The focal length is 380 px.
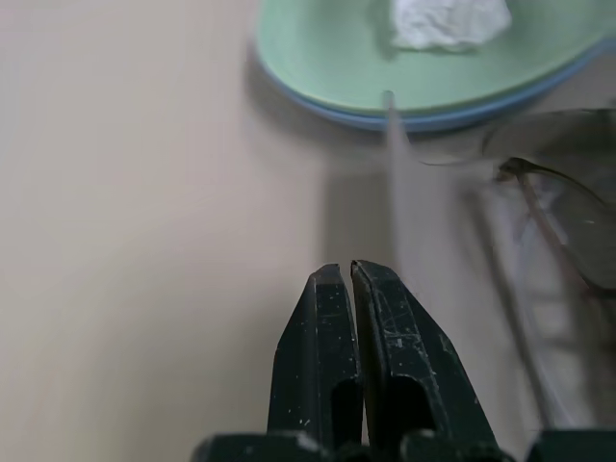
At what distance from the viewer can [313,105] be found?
0.602 feet

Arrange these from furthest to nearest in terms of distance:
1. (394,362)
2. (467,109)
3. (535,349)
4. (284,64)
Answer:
(284,64) → (467,109) → (535,349) → (394,362)

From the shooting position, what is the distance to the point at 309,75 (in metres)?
0.20

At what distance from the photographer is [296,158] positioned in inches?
7.32

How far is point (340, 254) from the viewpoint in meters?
0.16

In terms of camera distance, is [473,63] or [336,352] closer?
[336,352]

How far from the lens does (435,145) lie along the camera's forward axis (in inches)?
6.85

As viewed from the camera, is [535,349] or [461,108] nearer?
[535,349]

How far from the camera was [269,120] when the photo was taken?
201mm

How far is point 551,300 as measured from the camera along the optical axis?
0.13 meters

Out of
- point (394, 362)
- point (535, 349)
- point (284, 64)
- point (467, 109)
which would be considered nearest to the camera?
point (394, 362)

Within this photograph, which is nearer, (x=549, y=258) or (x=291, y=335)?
(x=291, y=335)

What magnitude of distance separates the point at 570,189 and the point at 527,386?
0.239ft

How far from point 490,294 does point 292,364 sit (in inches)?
3.87

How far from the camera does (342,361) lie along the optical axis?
6.3 centimetres

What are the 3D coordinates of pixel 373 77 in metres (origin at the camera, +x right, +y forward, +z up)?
(0.033, 0.192, 0.079)

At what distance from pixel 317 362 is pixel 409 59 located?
17.7cm

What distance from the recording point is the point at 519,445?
0.371 ft

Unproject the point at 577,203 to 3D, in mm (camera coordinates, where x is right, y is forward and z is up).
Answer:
(96, 134, 11)

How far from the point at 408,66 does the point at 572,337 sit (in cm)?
14.0

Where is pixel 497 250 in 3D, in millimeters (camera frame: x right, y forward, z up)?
(70, 140, -6)
